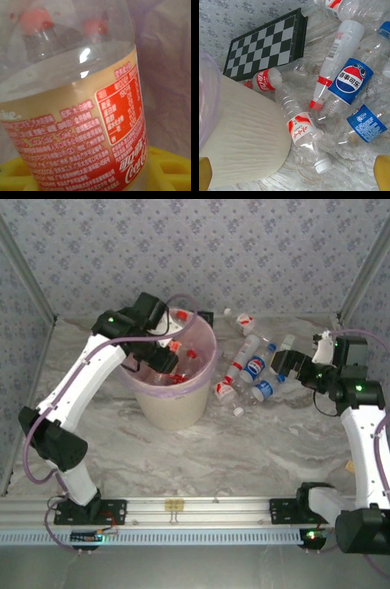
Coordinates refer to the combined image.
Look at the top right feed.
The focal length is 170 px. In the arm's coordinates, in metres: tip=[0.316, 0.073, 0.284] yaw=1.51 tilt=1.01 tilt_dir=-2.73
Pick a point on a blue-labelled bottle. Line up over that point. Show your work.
Blue-labelled bottle: at (366, 123)
Going straight down, the gripper lands at: (381, 169)
Offset right in the picture ≈ 0.002 m
Offset up in the picture ≈ 0.070 m
Picture right, in the arm's axes = (cos(yaw), sin(yaw)) = (cos(1.51), sin(1.51)) = (0.061, 0.998)
Picture up, in the arm's axes = (-sin(yaw), cos(yaw)) = (-0.998, 0.061)
Move = offset right × picture right + offset up × picture up = 0.002 × (0.061, 0.998) + 0.070 × (-0.998, 0.061) = (-0.070, 0.006) m
Goal = tip + move = (0.316, 0.073) + (-0.070, 0.006) = (0.246, 0.079) m
Length of the move = √((-0.070)² + 0.006²) = 0.070 m
Already lined up (within 0.02 m)? 0.070 ≥ 0.02, so no
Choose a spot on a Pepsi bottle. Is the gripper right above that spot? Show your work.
Pepsi bottle: at (350, 78)
Going straight down, the gripper lands at: (381, 169)
Offset right in the picture ≈ -0.010 m
Offset up in the picture ≈ 0.161 m
Picture right, in the arm's axes = (cos(yaw), sin(yaw)) = (cos(1.51), sin(1.51)) = (0.061, 0.998)
Picture up, in the arm's axes = (-sin(yaw), cos(yaw)) = (-0.998, 0.061)
Move = offset right × picture right + offset up × picture up = -0.010 × (0.061, 0.998) + 0.161 × (-0.998, 0.061) = (-0.161, 0.000) m
Goal = tip + move = (0.316, 0.073) + (-0.161, 0.000) = (0.155, 0.073) m
Length of the move = √((-0.161)² + 0.000²) = 0.161 m
Lined up (within 0.02 m)? 0.161 ≥ 0.02, so no
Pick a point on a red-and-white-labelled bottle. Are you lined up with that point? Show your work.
Red-and-white-labelled bottle: at (301, 129)
Going straight down, the gripper lands at: (381, 169)
Offset right in the picture ≈ -0.123 m
Offset up in the picture ≈ 0.080 m
Picture right, in the arm's axes = (cos(yaw), sin(yaw)) = (cos(1.51), sin(1.51)) = (0.061, 0.998)
Picture up, in the arm's axes = (-sin(yaw), cos(yaw)) = (-0.998, 0.061)
Move = offset right × picture right + offset up × picture up = -0.123 × (0.061, 0.998) + 0.080 × (-0.998, 0.061) = (-0.087, -0.118) m
Goal = tip + move = (0.316, 0.073) + (-0.087, -0.118) = (0.229, -0.045) m
Length of the move = √((-0.087)² + (-0.118)²) = 0.147 m
Lined up (within 0.02 m)? 0.147 ≥ 0.02, so no
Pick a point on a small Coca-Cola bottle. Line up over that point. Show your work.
Small Coca-Cola bottle: at (266, 80)
Going straight down, the gripper lands at: (381, 169)
Offset right in the picture ≈ -0.233 m
Offset up in the picture ≈ 0.238 m
Picture right, in the arm's axes = (cos(yaw), sin(yaw)) = (cos(1.51), sin(1.51)) = (0.061, 0.998)
Picture up, in the arm's axes = (-sin(yaw), cos(yaw)) = (-0.998, 0.061)
Move = offset right × picture right + offset up × picture up = -0.233 × (0.061, 0.998) + 0.238 × (-0.998, 0.061) = (-0.252, -0.218) m
Goal = tip + move = (0.316, 0.073) + (-0.252, -0.218) = (0.064, -0.145) m
Length of the move = √((-0.252)² + (-0.218)²) = 0.333 m
Already lined up (within 0.02 m)? 0.333 ≥ 0.02, so no
